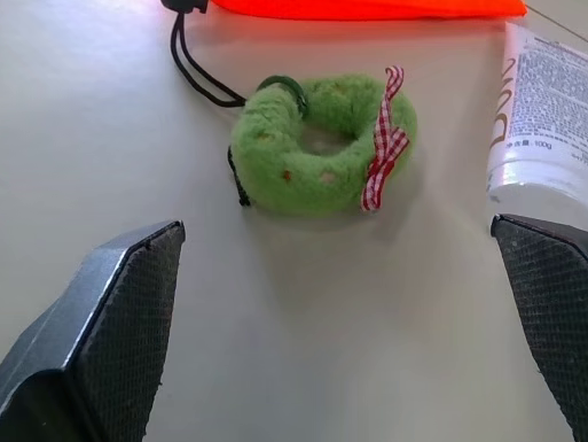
Which is closer: the spot at (x=315, y=274), the white tube seen at (x=543, y=122)? Format: JSON Answer: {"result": "spot at (x=315, y=274)"}
closer one? the spot at (x=257, y=115) / the spot at (x=213, y=384)
Format: JSON Answer: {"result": "spot at (x=213, y=384)"}
How big is the depth gap between the spot at (x=234, y=200) and the spot at (x=251, y=297) in meters? Format: JSON Answer: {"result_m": 0.021}
What depth would a depth sensor at the camera report for the spot at (x=248, y=167) in meters? Format: JSON Answer: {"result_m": 0.144}
I'd like to know the distance between the white tube seen at (x=543, y=122) and the spot at (x=250, y=165). In meters, please. Format: JSON Answer: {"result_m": 0.114}
If I'm looking through this camera, how far away is the spot at (x=250, y=165) in meters? Format: JSON Answer: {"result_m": 0.144}
